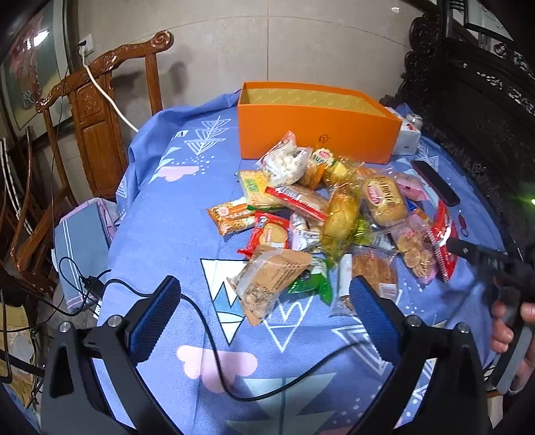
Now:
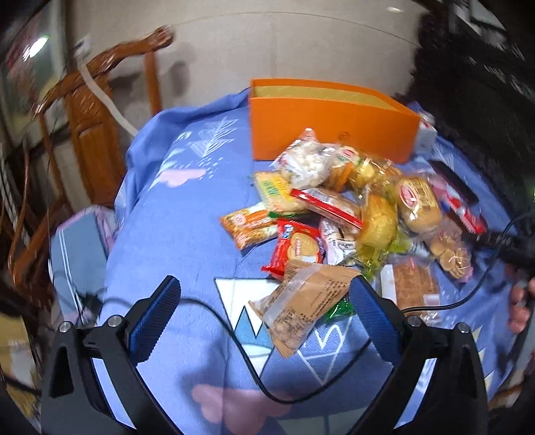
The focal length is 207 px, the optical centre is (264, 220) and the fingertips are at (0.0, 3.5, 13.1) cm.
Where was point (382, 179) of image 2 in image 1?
[353, 178]
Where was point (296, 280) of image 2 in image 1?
[260, 259]
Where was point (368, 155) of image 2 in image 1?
[342, 157]
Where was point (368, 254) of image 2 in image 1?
[330, 244]
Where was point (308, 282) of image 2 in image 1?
[269, 261]
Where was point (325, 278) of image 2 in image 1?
[284, 259]
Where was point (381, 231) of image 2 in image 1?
[338, 224]
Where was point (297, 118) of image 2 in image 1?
[280, 122]
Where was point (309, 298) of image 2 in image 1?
[269, 274]
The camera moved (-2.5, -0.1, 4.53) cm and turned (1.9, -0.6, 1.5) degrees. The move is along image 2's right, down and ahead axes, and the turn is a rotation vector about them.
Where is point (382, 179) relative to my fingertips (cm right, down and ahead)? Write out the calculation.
Match in image 1: (353, 178)
Lens distortion: too large to triangulate
Depth by eye: about 23.8 cm
Right of the camera: about 15.6 cm
Down from the camera: about -5.4 cm
From the fingertips = (right, down, depth) - fingertips = (15.6, -5.4, 23.8) - (0.0, 3.5, 13.1) = (15.6, -8.9, 10.7) cm
Is that point where the fingertips would close? no
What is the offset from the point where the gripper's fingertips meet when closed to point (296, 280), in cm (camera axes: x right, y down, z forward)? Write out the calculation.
Match in image 1: (260, 259)
Lens distortion: small
Without the rotation = (260, 259) rotated by (-1.9, 0.6, -1.5) degrees = (263, 266)
Parallax in x = 263 - 296 = -33 px
Pixels from centre = 263 - 264 = -1 px
Depth = (focal length * move right - pixels from centre * move ahead) / parallax = (207 * (-2.5) - (-1) * 4.53) / (-33) = (-517.5 - (-4.53)) / (-33) = -512.97 / (-33) = 15.5 cm
Right of the camera: about 2.5 cm
Down from the camera: about 4.7 cm
From the fingertips = (right, down, depth) - fingertips = (2.5, 4.7, 15.5) - (0.0, 3.5, 13.1) = (2.5, 1.2, 2.4) cm
Is that point where the fingertips would close? no
